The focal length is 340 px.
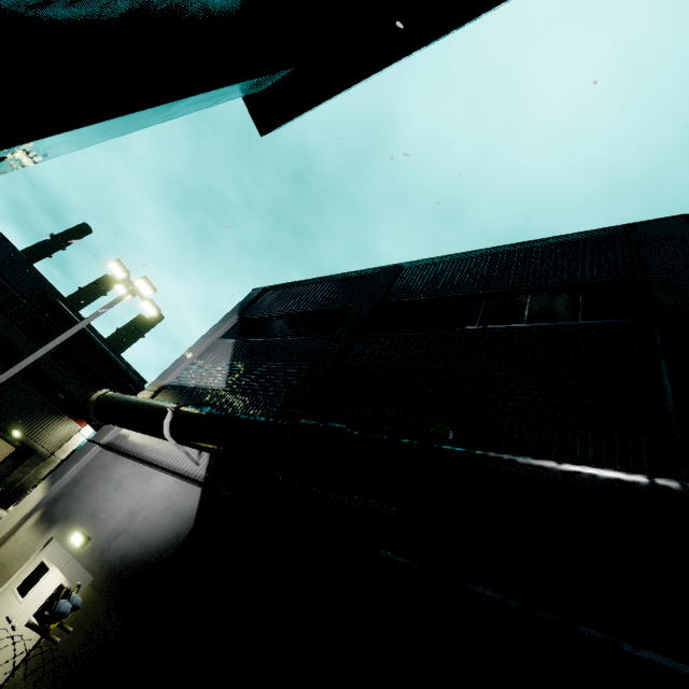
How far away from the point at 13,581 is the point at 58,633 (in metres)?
3.24

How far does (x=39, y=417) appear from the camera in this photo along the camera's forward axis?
30.8m

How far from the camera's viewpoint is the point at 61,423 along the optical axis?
32031 millimetres

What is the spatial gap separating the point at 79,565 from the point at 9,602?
6.13ft

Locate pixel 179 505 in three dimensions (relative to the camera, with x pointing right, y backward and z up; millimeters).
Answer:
(-4002, -8344, -3898)

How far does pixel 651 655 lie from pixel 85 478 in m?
13.7

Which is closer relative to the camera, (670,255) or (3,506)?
(670,255)

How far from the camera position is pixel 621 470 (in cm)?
385

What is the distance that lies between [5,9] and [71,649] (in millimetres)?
9471

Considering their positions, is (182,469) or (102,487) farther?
(102,487)

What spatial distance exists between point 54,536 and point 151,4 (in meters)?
12.0

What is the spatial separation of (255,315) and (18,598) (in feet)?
37.4

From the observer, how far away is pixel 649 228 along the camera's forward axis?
29.6 ft

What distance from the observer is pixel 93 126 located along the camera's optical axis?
3.55 meters

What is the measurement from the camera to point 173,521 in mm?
8000

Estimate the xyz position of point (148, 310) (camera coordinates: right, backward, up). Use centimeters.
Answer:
(-814, -1427, 141)

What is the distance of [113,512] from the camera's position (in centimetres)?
912

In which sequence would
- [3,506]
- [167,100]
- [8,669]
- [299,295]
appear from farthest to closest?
[3,506]
[299,295]
[8,669]
[167,100]

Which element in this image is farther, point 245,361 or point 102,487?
point 245,361

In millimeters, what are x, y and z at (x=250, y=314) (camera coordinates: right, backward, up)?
(-4525, -16547, 1422)

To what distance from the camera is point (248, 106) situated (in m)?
6.82

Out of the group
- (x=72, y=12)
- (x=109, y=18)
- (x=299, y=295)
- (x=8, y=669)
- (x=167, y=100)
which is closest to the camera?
(x=72, y=12)

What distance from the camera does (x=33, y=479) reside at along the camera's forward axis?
30219 mm
